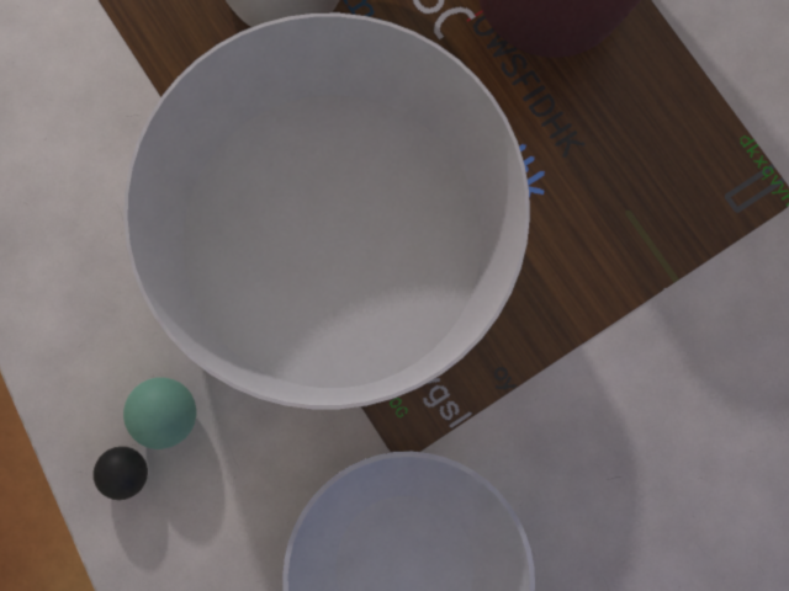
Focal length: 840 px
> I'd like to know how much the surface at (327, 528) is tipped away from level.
39°.
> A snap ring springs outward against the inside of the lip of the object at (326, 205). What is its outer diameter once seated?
21 cm.
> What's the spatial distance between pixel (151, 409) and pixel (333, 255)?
15 cm.
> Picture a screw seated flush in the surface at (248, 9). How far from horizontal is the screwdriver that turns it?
6°.
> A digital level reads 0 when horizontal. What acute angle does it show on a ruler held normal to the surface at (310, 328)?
90°.
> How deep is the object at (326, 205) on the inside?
9 cm.
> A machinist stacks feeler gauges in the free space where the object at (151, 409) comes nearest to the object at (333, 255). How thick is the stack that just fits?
3 cm.
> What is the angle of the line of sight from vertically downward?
8°.
